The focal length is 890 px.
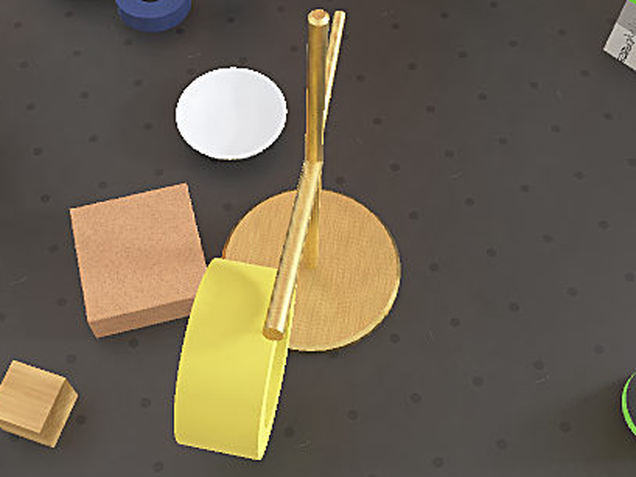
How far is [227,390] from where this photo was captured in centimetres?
48.1

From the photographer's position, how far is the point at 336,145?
752 mm

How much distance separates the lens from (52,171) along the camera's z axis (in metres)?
0.73

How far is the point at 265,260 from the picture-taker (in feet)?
2.25

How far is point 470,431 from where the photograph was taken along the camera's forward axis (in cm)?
64.4

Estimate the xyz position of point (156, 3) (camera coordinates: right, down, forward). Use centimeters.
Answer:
(-14.6, -21.2, 79.4)

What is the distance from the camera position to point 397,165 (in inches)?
29.28

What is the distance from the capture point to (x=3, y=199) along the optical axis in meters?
0.72

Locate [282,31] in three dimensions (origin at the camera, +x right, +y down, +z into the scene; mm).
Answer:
(-33, -188, 806)

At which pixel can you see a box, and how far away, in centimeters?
(139, 258), 66.3 centimeters

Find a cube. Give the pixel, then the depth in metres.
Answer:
(33,403), 0.604 metres

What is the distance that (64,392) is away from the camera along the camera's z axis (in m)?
0.62
